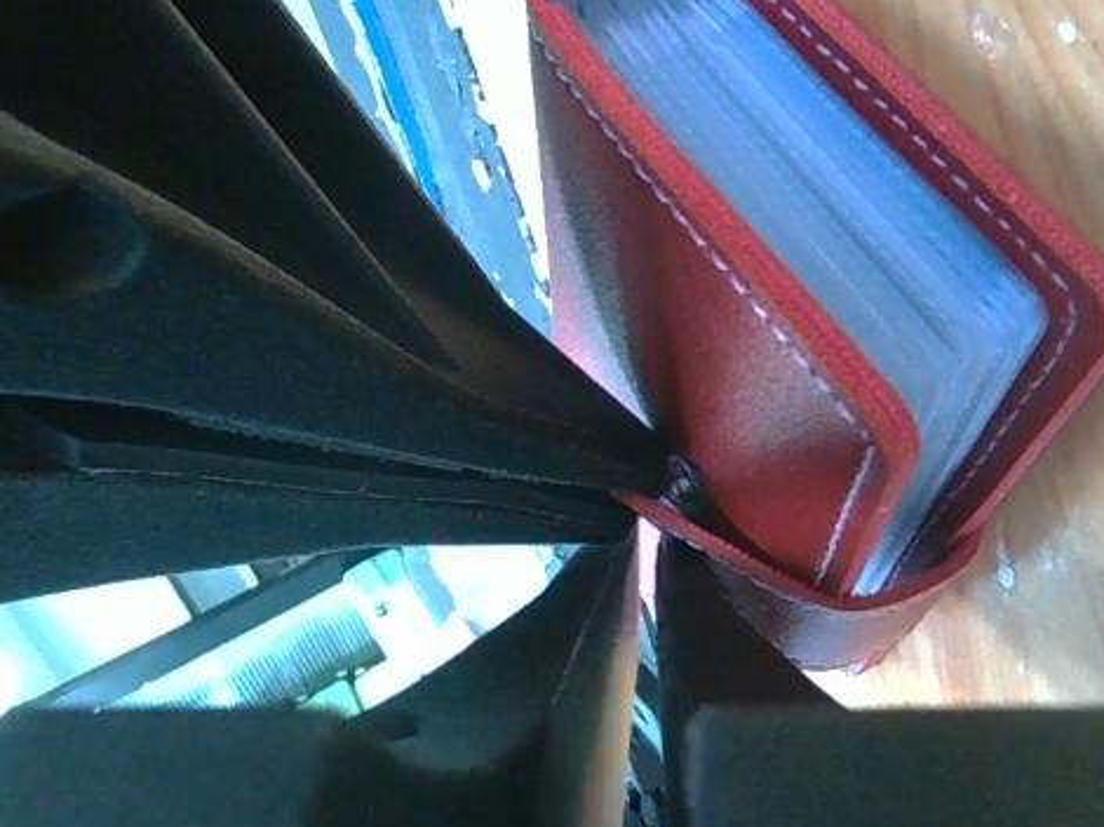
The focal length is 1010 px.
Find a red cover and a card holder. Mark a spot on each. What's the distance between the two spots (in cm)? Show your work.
Red cover: at (691, 323), depth ~ 10.2 cm
Card holder: at (837, 304), depth ~ 9.0 cm
Difference in the image plane ~ 1.3 cm
Depth difference = 10.2 - 9.0 = 1.2 cm
Distance = sqrt(difference in the image plane**2 + depth difference**2) = sqrt(1.3**2 + 1.2**2) = 1.8 cm
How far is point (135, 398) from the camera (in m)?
0.072
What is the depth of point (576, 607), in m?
0.104
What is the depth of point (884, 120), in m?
0.099
